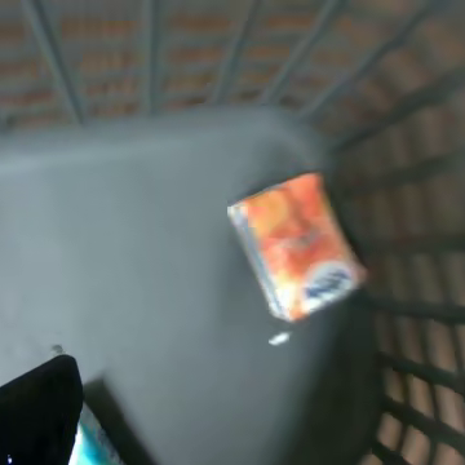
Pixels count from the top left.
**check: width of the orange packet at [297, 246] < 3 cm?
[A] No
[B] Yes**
A

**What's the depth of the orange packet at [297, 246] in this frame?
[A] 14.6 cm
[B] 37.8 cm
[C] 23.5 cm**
C

